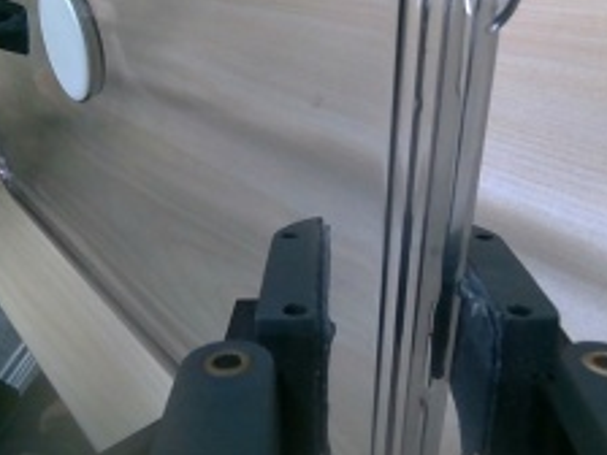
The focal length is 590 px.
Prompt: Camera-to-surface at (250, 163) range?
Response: 241 millimetres.

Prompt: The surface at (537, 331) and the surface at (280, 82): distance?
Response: 201 millimetres.

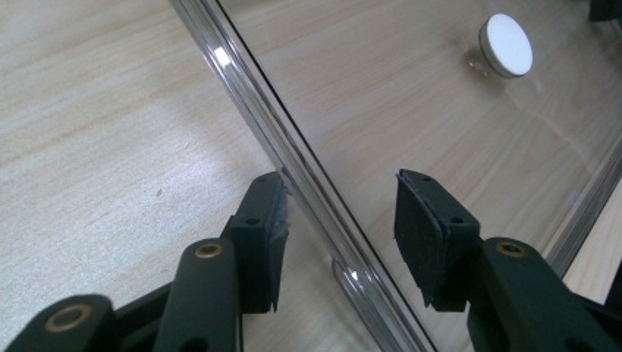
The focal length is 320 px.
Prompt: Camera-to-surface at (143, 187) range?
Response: 102 millimetres.

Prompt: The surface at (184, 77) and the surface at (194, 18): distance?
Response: 29 millimetres.

